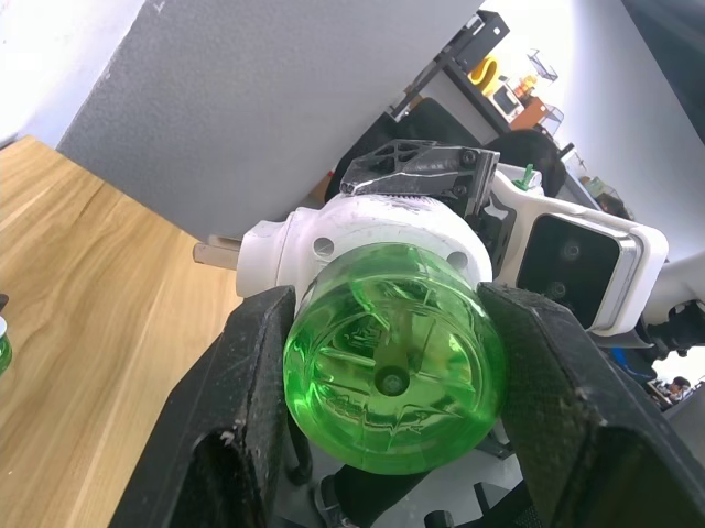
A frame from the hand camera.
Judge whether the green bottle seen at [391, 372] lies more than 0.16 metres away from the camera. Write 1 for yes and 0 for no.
0

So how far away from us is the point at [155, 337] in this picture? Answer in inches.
15.4 inches.

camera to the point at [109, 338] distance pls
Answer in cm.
35.6 centimetres.

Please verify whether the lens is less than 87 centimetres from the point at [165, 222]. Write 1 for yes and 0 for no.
1

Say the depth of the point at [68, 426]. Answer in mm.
287 millimetres.

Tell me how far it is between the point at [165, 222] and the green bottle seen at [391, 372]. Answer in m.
0.509 metres.

